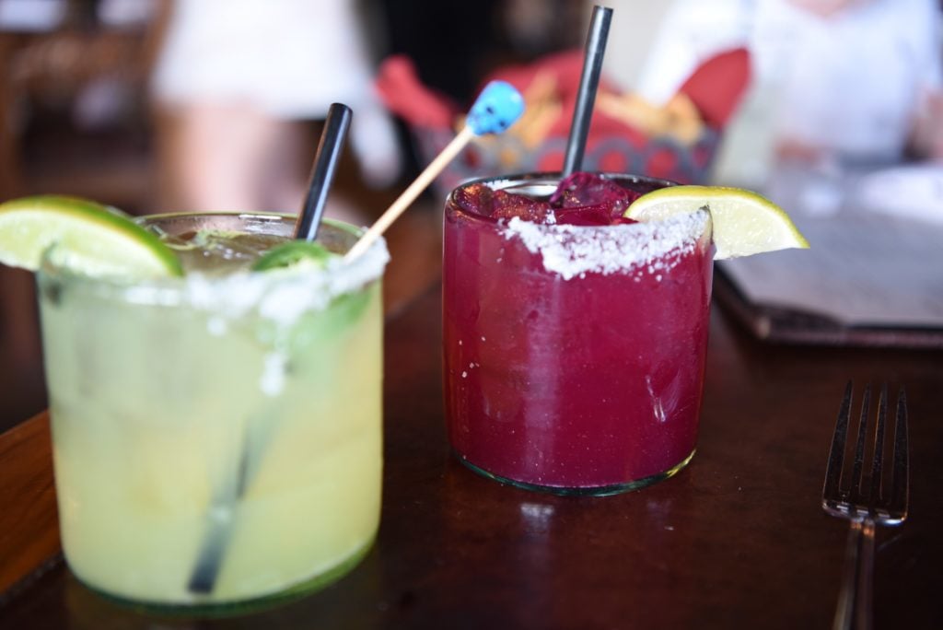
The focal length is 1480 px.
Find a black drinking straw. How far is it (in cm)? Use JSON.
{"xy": [243, 472], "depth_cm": 36.6}
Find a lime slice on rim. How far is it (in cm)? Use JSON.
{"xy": [728, 218], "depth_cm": 43.5}
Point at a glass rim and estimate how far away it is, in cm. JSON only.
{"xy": [226, 282], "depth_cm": 35.3}
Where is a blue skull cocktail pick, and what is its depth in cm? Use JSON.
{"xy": [477, 122], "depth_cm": 41.3}
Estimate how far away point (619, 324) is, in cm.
41.8
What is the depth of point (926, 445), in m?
0.473
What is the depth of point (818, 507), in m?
0.429
